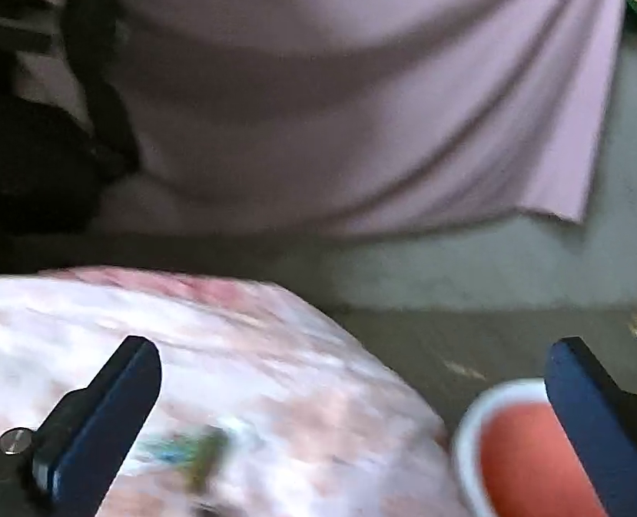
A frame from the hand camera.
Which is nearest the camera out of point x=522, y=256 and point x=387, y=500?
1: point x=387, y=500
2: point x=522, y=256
1
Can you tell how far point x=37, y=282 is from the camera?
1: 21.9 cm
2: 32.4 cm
2
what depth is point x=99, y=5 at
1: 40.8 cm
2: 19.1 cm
1
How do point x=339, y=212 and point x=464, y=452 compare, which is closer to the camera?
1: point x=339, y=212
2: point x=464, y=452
2
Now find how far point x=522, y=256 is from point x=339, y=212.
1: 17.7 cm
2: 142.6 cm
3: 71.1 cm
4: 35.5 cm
3
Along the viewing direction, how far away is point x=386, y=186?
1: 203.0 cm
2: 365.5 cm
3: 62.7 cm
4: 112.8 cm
4
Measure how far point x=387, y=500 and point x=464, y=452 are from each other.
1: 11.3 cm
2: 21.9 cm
1
